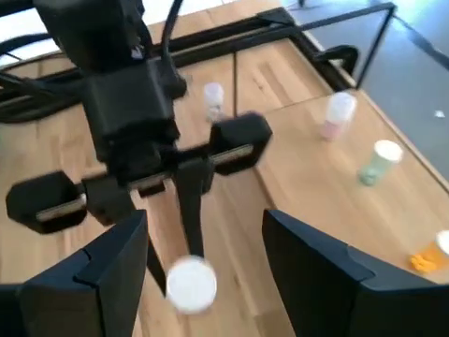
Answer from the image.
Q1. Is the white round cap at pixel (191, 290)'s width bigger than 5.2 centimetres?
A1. Nope

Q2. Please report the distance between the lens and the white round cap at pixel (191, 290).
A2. ~147 millimetres

